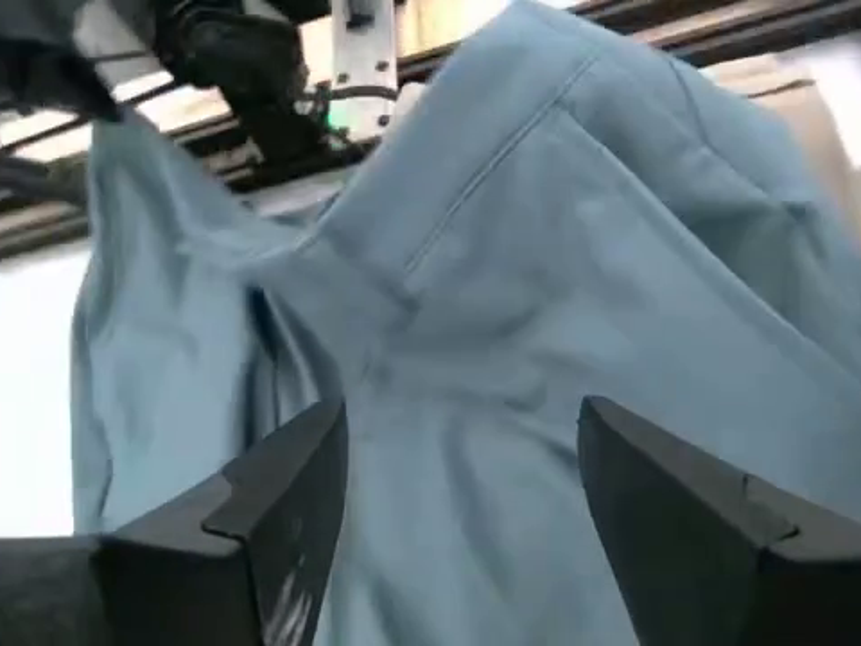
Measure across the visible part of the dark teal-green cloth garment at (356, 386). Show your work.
Actual span: about 41.4 cm
Edges: (76, 469), (850, 242)
Apparent span = sqrt((850 - 76)^2 + (469 - 242)^2) = 807 px
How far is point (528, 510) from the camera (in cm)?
25.0
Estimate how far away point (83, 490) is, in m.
0.34
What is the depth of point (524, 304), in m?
0.28
